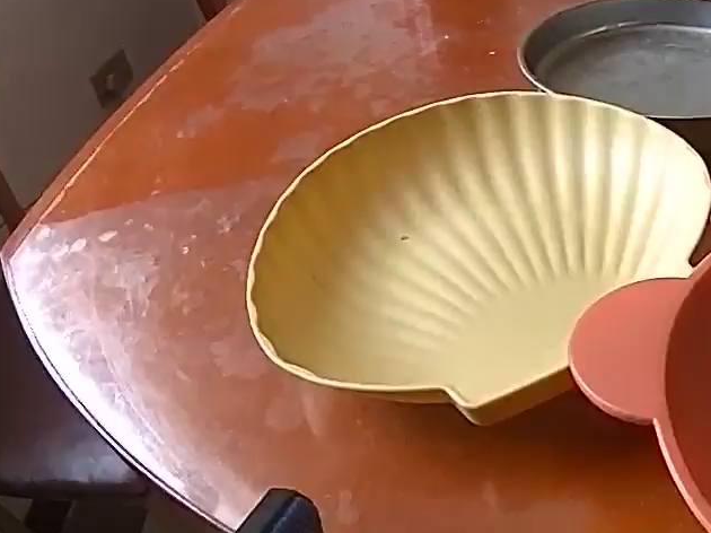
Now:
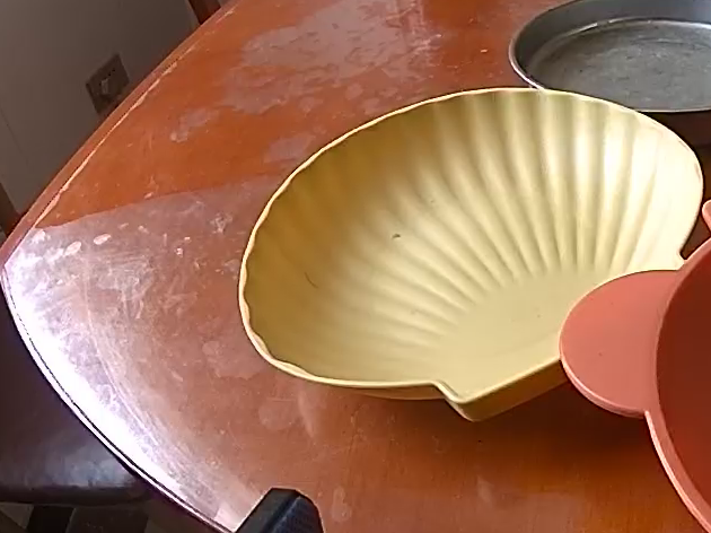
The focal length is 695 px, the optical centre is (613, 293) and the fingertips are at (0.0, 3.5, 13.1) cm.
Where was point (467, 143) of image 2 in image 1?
[476, 147]
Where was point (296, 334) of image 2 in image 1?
[303, 335]
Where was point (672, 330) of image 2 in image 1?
[680, 337]
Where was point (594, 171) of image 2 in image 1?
[602, 176]
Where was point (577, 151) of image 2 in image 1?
[585, 157]
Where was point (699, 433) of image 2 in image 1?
[706, 440]
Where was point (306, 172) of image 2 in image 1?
[315, 172]
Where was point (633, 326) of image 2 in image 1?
[642, 334]
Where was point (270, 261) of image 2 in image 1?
[277, 261]
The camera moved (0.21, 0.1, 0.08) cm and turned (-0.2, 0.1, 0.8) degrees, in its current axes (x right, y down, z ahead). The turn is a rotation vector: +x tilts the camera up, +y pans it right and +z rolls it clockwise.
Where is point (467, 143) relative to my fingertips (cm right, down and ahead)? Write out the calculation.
In image 1: (476, 147)
Lens distortion: small
With the camera's turn undone = (476, 147) rotated by (0.2, -0.1, -0.8) degrees = (473, 146)
Shift in x = 473 - 467 = 6 px, too small to triangulate
Depth by eye ~ 25.7 cm
Right of the camera ~ -5.6 cm
Down from the camera ~ -5.7 cm
Offset = (right, down, depth) - fingertips = (-5.6, -5.7, 25.7) - (0.0, 3.5, 13.1) = (-5.6, -9.2, 12.6) cm
Would the fingertips close on that exact spot? no
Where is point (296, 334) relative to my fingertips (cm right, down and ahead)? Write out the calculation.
In image 1: (303, 335)
Lens distortion: too large to triangulate
Depth by eye ~ 19.4 cm
Right of the camera ~ -9.6 cm
Down from the camera ~ 1.2 cm
Offset = (right, down, depth) - fingertips = (-9.6, 1.2, 19.4) - (0.0, 3.5, 13.1) = (-9.6, -2.3, 6.3) cm
Would the fingertips close on that exact spot? no
